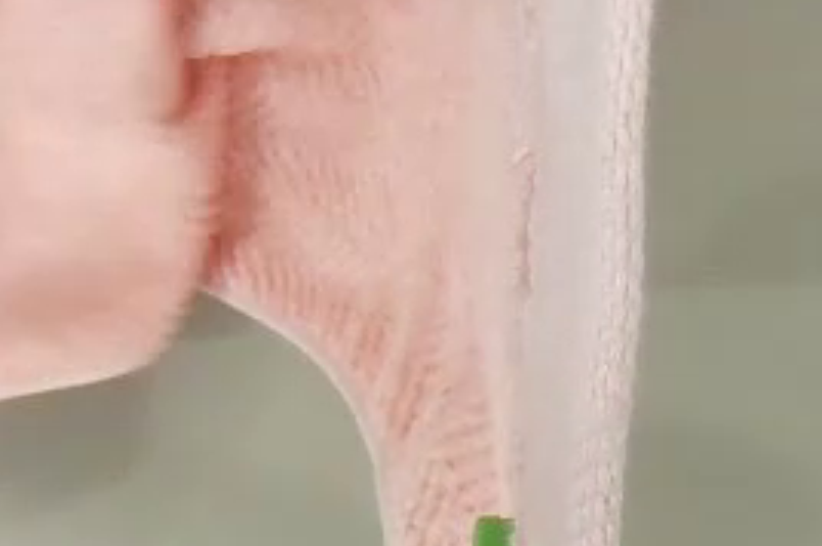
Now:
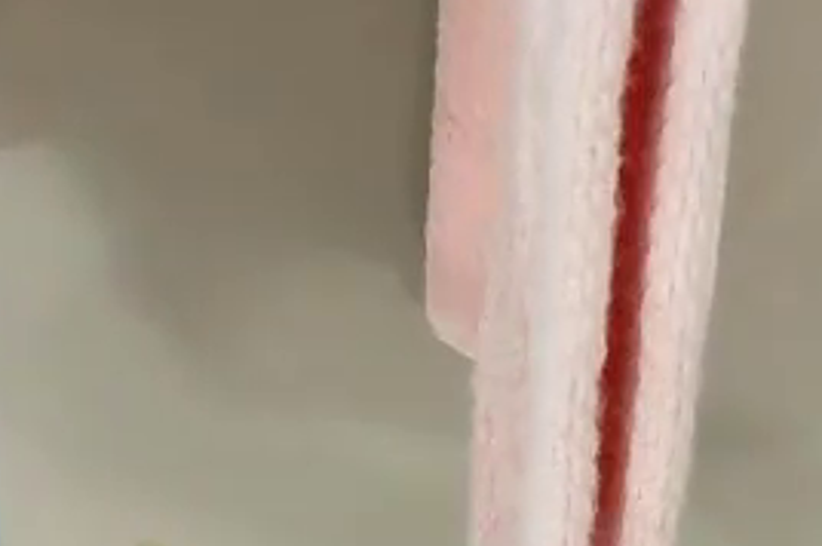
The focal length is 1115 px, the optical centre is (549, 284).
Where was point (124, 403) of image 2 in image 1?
[30, 424]
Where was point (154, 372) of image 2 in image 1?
[57, 393]
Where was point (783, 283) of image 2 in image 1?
[669, 279]
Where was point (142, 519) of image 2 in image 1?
[55, 540]
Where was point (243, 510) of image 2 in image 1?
[150, 527]
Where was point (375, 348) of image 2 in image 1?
[267, 360]
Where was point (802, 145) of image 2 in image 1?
[680, 138]
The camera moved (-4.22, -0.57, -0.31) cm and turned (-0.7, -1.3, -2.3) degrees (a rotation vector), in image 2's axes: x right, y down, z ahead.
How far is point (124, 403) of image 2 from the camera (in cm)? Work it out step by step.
Match in image 1: (30, 424)
Lens distortion: too large to triangulate
Estimated depth ≈ 55.1 cm
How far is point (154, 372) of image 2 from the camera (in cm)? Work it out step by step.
Match in image 1: (57, 393)
Lens distortion: too large to triangulate
Estimated depth ≈ 54.5 cm
